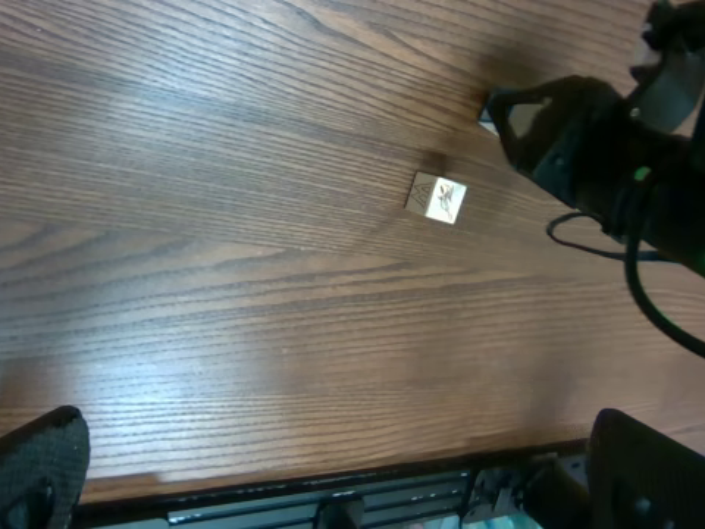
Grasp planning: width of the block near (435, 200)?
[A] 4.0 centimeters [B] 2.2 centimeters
A

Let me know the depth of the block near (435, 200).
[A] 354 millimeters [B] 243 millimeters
A

